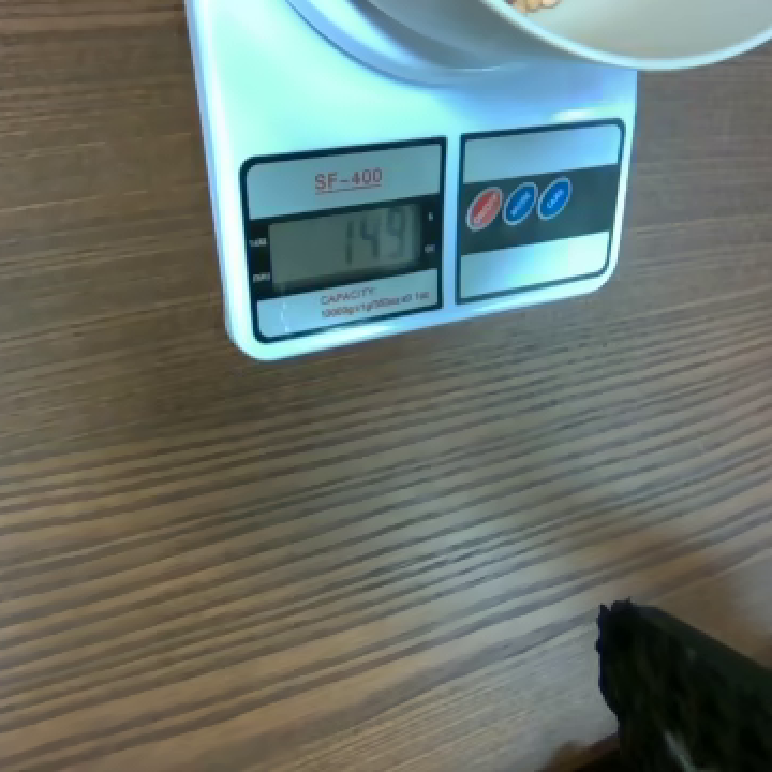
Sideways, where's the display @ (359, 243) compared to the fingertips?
Right: 0.020 m.

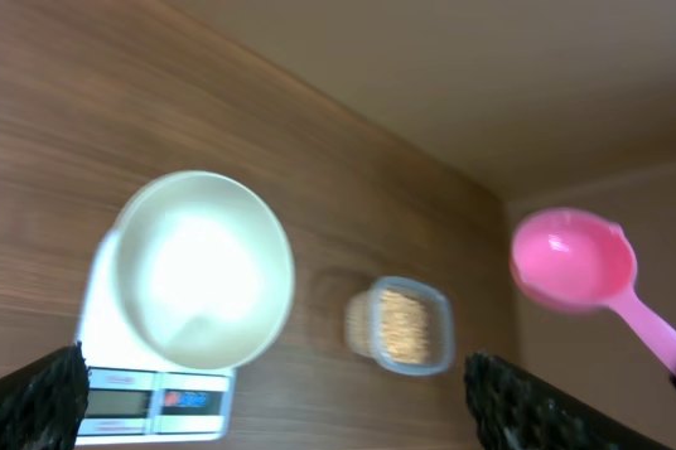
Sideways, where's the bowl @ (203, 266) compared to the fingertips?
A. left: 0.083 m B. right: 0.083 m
A. left: 0.083 m

